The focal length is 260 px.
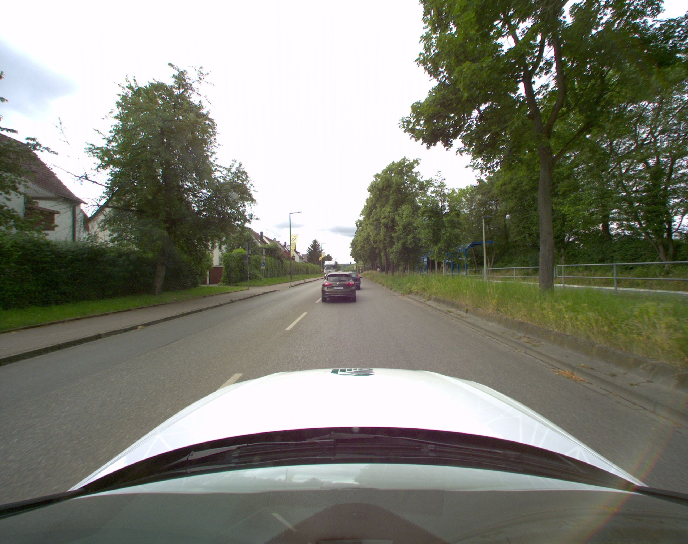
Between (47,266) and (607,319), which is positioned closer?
(607,319)

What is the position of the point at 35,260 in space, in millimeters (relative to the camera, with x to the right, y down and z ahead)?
(-12307, -399, 10119)

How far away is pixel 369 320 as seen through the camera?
805 cm

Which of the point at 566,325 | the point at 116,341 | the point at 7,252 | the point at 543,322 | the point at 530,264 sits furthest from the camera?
the point at 530,264

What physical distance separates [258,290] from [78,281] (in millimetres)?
11514

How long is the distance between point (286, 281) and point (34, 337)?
1218 inches

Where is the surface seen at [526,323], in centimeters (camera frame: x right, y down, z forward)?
(384, 113, 555)

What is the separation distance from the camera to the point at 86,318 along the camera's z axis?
346 inches

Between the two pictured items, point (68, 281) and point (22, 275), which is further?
point (68, 281)

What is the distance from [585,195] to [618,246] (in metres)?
4.50

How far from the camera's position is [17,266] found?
9624 millimetres

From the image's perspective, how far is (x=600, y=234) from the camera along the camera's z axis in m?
21.6

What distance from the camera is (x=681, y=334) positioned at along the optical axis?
333 centimetres

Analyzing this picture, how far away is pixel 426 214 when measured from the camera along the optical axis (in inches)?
611

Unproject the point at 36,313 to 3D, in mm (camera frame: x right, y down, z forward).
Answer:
(-10070, 1376, 8298)

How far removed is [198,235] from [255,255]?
1836cm

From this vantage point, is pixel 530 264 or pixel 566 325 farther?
pixel 530 264

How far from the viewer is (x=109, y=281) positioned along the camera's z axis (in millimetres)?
13255

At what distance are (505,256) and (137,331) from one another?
39.4m

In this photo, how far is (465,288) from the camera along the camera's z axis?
359 inches

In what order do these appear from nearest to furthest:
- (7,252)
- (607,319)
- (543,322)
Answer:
1. (607,319)
2. (543,322)
3. (7,252)

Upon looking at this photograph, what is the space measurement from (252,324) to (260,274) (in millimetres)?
24457

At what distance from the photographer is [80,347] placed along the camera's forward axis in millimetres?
6057
